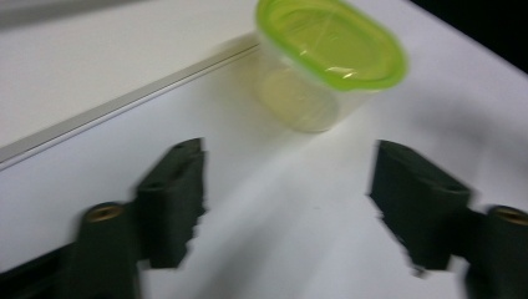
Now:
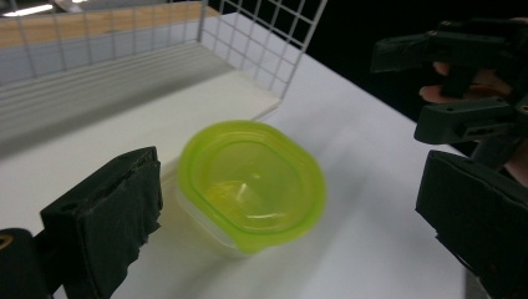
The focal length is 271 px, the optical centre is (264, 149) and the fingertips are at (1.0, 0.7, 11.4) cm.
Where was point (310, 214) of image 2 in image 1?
[394, 73]
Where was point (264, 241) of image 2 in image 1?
[353, 84]
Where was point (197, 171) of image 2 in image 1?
[275, 18]
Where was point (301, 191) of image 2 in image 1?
[379, 58]
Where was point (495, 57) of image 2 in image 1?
out of view
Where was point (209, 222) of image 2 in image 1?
[294, 63]
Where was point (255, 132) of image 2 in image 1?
[326, 3]
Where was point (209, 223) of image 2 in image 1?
[294, 64]
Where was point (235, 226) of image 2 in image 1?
[321, 69]
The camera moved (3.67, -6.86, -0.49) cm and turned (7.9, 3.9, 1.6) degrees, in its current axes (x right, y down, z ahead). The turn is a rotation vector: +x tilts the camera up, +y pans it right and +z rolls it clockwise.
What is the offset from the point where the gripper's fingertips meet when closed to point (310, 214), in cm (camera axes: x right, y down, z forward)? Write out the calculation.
In image 1: (394, 73)
Lens distortion: small
Corrected for the turn = (394, 73) rotated by (-7.9, -3.9, -1.6) degrees = (367, 111)
Shift in y = 111 - 214 = -103 px
Pixels from centre = 111 - 149 = -38 px
Depth = (focal length * move down - pixels from centre * move ahead) / shift = (271 * (-6.86) - (-38) * (-0.49)) / (-103) = (-1859.06 - 18.62) / (-103) = -1877.68 / (-103) = 18.2 cm
Right of the camera = (x - centre x) * depth / focal length = (310 - 264) * 18.2 / 271 = 3.1 cm
Down from the camera = (y - centre y) * depth / focal length = (214 - 149) * 18.2 / 271 = 4.4 cm
Offset = (right, down, depth) - fingertips = (3.1, 4.4, 18.2) - (1.0, 0.7, 11.4) = (2.1, 3.7, 6.8) cm
Would closing now pinch that exact spot? no
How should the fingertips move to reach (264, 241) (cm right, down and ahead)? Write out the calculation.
In image 1: (353, 84)
Lens distortion: small
Corrected for the turn = (353, 84) rotated by (-7.9, -3.9, -1.6) degrees = (330, 121)
Shift in y = 121 - 241 = -120 px
Pixels from centre = 121 - 149 = -28 px
Depth = (focal length * move down - pixels from centre * move ahead) / shift = (271 * (-6.86) - (-28) * (-0.49)) / (-120) = (-1859.06 - 13.72) / (-120) = -1872.78 / (-120) = 15.6 cm
Right of the camera = (x - centre x) * depth / focal length = (264 - 264) * 15.6 / 271 = 0.0 cm
Down from the camera = (y - centre y) * depth / focal length = (241 - 149) * 15.6 / 271 = 5.3 cm
Offset = (right, down, depth) - fingertips = (0.0, 5.3, 15.6) - (1.0, 0.7, 11.4) = (-1.0, 4.6, 4.2) cm
Would closing now pinch that exact spot? no
